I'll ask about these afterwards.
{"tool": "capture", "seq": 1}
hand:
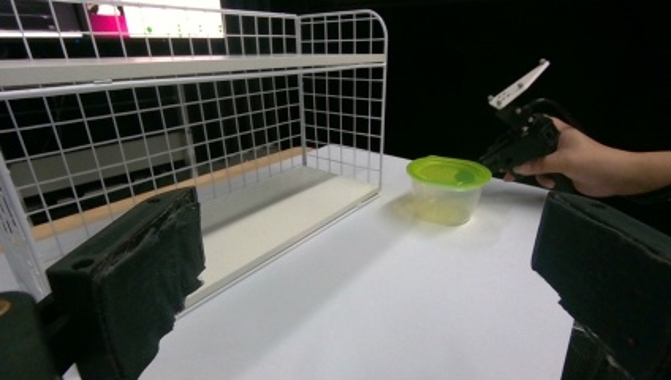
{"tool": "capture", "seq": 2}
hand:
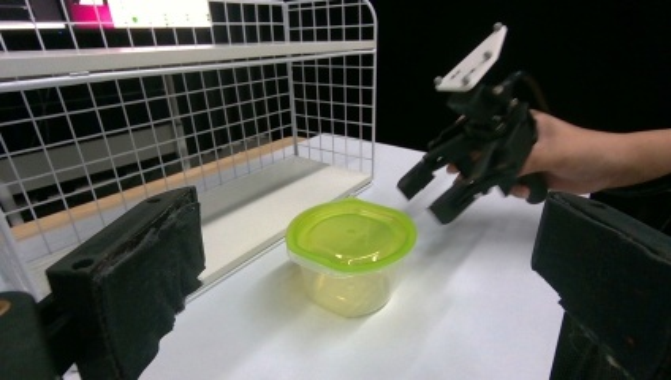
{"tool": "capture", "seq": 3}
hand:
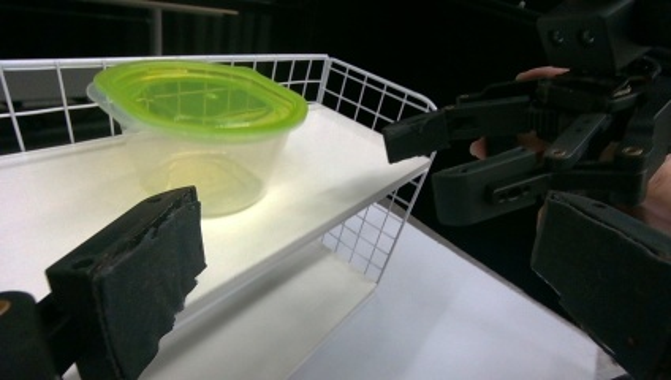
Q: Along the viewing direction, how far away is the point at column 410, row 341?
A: The point at column 410, row 341 sits about 401 millimetres away.
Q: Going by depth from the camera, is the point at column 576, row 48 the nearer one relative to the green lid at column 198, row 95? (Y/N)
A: Y.
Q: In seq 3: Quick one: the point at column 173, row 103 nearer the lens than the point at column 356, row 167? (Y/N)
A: Y.
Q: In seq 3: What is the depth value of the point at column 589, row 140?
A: I'd estimate 146 millimetres.
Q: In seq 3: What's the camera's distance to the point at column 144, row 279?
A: About 68 millimetres from the camera.
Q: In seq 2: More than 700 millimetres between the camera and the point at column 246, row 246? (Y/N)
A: N.
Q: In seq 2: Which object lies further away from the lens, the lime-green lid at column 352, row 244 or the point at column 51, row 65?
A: The lime-green lid at column 352, row 244 is further away.
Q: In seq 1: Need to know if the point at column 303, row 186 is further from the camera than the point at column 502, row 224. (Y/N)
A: Y.
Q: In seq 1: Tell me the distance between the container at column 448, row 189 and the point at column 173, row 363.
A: roughly 315 millimetres
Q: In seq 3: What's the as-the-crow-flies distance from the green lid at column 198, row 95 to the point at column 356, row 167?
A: It comes to 137 millimetres.
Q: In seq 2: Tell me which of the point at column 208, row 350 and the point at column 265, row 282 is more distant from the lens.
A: The point at column 265, row 282, it's more distant.
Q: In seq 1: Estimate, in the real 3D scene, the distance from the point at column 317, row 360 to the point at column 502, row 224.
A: About 306 millimetres.
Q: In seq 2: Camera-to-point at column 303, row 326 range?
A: Roughly 272 millimetres from the viewpoint.
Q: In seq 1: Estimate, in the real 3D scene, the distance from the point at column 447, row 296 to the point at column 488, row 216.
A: Around 189 millimetres.
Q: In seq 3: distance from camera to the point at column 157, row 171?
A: Its depth is about 178 millimetres.
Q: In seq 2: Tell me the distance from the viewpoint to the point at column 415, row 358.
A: Close to 244 millimetres.
